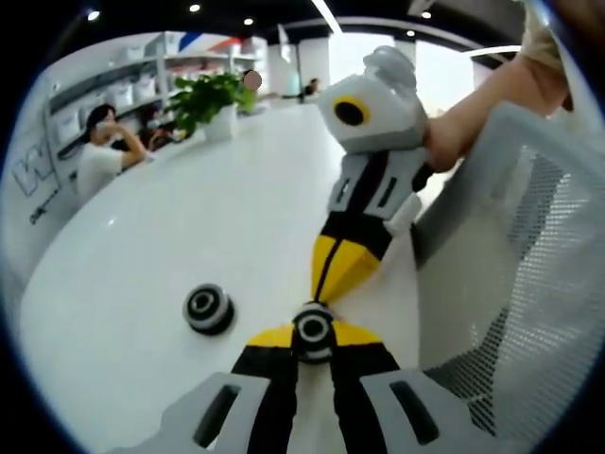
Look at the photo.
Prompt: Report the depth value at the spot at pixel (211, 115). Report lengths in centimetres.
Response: I'd estimate 55.5 centimetres.

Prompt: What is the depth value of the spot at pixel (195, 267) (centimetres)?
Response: Maybe 19.3 centimetres.

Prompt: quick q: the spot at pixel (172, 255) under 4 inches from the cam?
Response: Nope

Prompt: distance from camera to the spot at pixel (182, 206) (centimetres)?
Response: 29.9 centimetres, roughly.

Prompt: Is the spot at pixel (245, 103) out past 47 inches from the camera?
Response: Nope

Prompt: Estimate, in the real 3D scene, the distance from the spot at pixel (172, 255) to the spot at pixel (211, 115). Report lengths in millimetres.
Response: The distance is about 581 millimetres.

